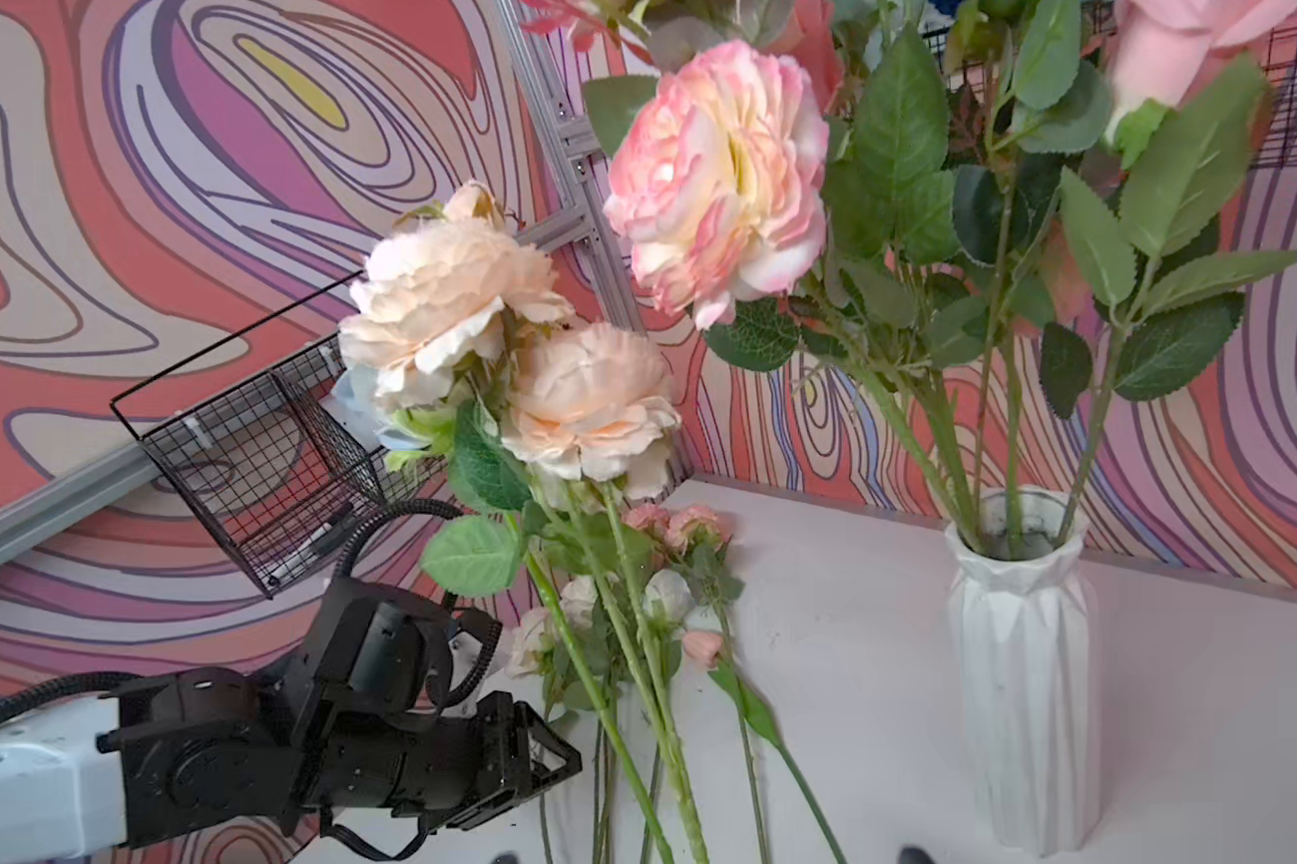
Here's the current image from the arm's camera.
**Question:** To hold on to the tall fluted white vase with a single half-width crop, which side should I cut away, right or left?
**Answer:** Left

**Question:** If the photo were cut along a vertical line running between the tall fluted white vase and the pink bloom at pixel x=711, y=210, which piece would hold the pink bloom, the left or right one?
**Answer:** Left

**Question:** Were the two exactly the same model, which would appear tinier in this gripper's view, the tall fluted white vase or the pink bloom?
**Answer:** The tall fluted white vase

